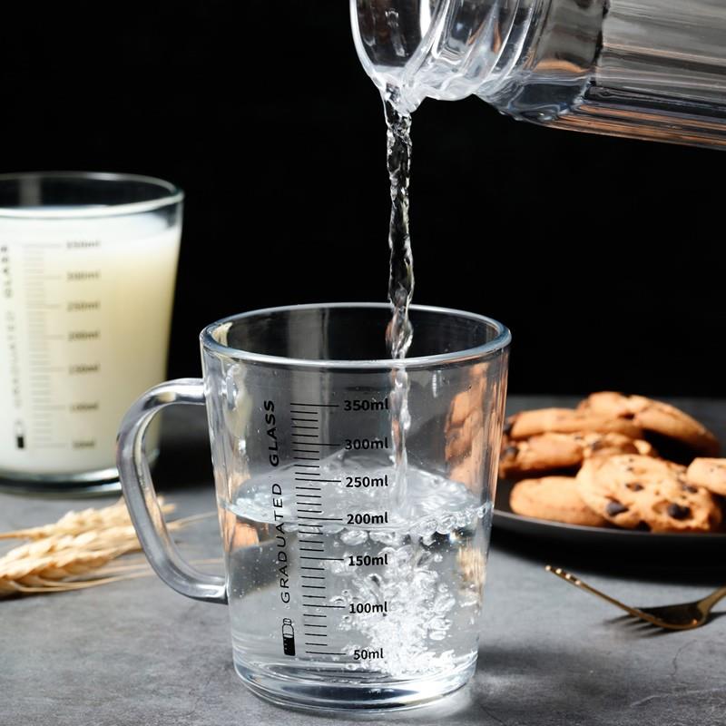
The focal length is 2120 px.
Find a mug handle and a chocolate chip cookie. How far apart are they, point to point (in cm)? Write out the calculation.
Mug handle: pixel (147, 493), depth ≈ 66.2 cm
Chocolate chip cookie: pixel (647, 495), depth ≈ 74.4 cm
Gap in the image plane ≈ 16.7 cm
Depth gap = 74.4 − 66.2 = 8.2 cm
Straight-line distance = √(gap in the image plane² + depth gap²) = √(16.7² + 8.2²) = 18.6 cm
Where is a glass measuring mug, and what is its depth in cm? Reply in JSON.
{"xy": [341, 496], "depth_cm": 61.0}
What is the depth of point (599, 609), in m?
0.72
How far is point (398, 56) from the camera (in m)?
0.69
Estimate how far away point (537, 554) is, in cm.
77.5
